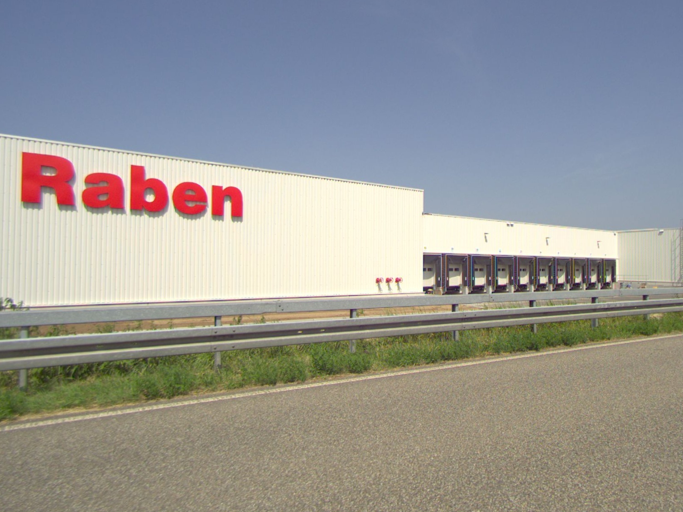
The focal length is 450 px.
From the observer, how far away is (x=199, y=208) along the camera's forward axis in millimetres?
25176

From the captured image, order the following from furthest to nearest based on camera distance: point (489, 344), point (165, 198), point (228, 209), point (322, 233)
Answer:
point (322, 233) > point (228, 209) > point (165, 198) > point (489, 344)

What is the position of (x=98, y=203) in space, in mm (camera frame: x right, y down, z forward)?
(-11795, -2448, 22831)

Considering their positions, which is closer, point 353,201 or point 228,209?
point 228,209

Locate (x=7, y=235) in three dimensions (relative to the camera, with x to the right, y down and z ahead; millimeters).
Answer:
(-14791, -876, 21123)

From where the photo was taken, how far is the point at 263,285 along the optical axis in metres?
26.9

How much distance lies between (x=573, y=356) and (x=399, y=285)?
25448 millimetres

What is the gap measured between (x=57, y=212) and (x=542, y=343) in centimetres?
2240

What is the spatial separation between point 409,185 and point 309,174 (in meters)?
8.05

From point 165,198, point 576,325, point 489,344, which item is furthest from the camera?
point 165,198

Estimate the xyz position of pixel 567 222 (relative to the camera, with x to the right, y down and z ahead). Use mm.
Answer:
(31971, -4518, 60729)

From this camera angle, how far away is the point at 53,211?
72.0 ft

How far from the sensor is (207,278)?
25369 millimetres

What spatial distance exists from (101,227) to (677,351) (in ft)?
77.7

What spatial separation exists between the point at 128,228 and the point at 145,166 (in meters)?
3.20

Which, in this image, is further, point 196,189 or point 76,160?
point 196,189

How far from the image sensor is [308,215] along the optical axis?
93.4 ft

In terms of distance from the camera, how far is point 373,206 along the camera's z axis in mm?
31010

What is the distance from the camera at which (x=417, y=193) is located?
32904mm

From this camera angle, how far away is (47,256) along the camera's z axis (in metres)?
21.8

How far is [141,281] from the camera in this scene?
23761mm

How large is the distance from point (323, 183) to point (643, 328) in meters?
22.3

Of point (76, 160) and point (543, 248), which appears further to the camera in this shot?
point (543, 248)
